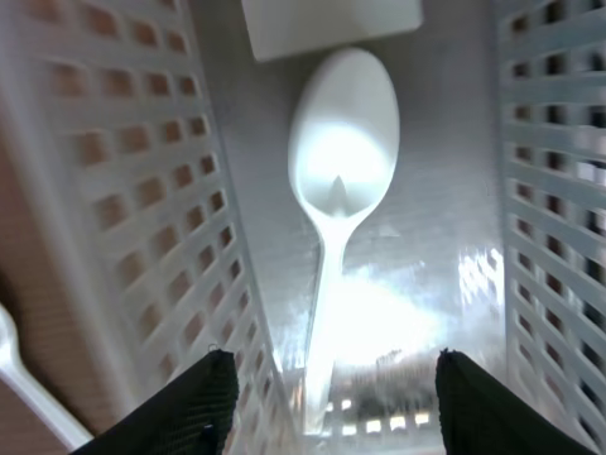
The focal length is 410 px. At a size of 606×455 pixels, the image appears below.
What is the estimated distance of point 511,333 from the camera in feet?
0.55

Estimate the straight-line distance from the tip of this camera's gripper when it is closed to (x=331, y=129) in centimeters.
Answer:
8.0

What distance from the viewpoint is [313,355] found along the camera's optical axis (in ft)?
0.60

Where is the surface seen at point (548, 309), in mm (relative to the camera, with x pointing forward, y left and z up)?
(133, -83, -28)

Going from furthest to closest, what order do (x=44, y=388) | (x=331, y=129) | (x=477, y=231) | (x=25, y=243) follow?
(x=44, y=388) > (x=25, y=243) > (x=477, y=231) > (x=331, y=129)

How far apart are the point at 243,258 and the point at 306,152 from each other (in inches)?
2.11

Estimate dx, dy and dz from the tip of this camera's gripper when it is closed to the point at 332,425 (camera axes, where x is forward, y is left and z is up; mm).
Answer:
(102, -9, -61)

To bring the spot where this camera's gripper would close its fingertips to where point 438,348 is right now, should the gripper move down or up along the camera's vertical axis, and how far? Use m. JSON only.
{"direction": "down", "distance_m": 0.020}

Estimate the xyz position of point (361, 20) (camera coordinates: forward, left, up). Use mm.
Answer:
(142, -21, 72)

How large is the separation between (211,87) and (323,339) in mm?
113

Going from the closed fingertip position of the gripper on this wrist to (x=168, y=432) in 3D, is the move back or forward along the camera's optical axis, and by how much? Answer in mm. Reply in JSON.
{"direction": "back", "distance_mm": 32}

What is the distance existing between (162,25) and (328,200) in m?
0.08

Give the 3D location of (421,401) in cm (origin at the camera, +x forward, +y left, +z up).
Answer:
(18.8, -5.5, -8.1)

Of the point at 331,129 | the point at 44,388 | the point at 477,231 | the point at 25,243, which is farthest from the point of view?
the point at 44,388

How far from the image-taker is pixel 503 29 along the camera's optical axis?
0.438ft

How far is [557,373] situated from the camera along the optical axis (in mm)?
133

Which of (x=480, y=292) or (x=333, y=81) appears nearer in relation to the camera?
(x=333, y=81)

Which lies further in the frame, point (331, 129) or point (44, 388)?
point (44, 388)

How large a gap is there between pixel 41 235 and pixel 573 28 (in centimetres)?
20.3

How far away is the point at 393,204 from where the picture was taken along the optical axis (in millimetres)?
161

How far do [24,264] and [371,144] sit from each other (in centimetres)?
15.6

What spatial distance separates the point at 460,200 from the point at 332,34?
0.08 metres

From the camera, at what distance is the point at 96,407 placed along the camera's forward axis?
0.671ft

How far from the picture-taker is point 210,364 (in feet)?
0.27

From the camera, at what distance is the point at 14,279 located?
0.19 metres

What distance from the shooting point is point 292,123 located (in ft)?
0.50

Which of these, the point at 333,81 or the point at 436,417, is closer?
the point at 333,81
